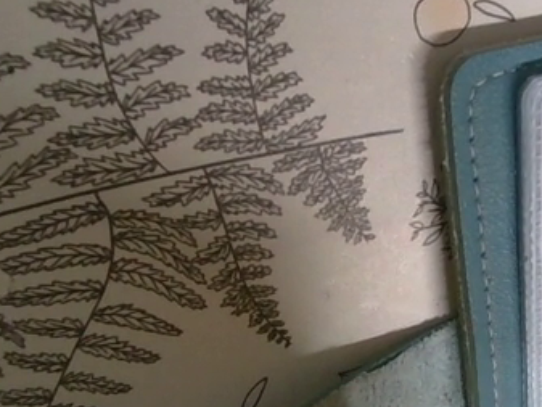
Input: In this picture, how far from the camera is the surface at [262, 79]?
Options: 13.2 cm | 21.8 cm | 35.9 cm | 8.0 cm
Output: 8.0 cm
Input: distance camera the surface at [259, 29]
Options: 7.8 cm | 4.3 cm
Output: 7.8 cm
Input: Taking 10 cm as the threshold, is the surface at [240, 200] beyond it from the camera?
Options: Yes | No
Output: No
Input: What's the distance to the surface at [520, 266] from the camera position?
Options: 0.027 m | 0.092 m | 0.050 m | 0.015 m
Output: 0.092 m
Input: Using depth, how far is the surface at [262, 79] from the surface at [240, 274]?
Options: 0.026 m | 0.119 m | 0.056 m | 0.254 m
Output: 0.026 m
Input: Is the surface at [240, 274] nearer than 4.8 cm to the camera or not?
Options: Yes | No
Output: No
